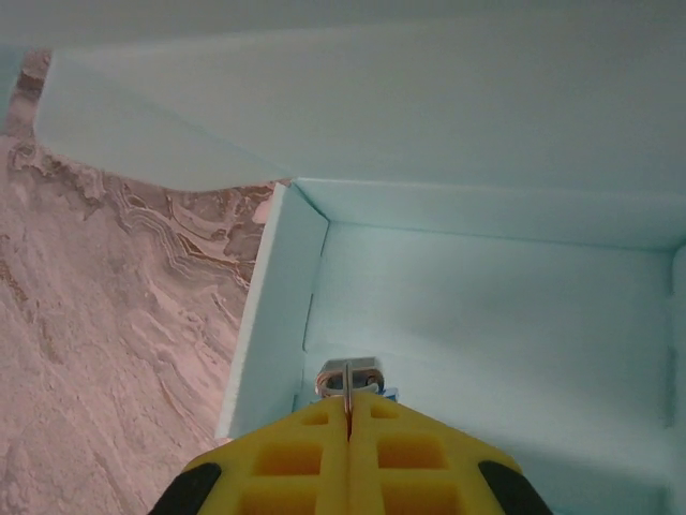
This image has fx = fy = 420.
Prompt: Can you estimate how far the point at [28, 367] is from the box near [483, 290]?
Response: 27.6 cm

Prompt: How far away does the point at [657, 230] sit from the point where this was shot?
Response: 14.0 cm

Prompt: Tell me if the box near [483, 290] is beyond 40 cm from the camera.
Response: no

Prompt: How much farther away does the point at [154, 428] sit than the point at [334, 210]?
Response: 3.2 cm

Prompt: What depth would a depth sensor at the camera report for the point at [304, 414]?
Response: 8.2 cm

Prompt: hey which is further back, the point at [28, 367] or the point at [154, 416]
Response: the point at [28, 367]

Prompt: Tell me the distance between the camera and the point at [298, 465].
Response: 7.3 cm

